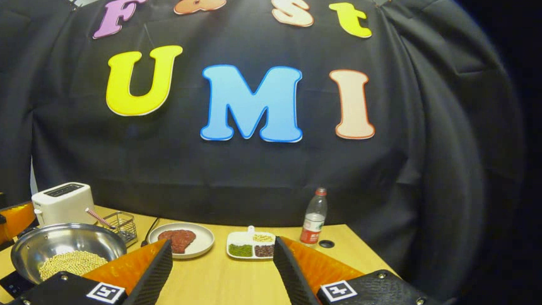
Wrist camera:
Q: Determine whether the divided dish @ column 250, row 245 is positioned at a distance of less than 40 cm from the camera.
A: nope
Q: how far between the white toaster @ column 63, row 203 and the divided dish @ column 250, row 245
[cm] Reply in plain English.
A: Around 58.0 cm.
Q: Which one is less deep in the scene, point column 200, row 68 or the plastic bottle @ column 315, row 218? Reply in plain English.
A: Closer: the plastic bottle @ column 315, row 218
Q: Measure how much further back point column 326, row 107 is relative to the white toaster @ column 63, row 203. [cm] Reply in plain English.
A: 38.0 cm.
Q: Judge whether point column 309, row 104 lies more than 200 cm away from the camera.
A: nope
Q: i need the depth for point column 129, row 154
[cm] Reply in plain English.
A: I'd say 61.7 cm.
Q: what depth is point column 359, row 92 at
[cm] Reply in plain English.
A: 70.9 cm, roughly.
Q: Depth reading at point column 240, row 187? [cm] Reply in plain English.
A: Depth: 67.9 cm.
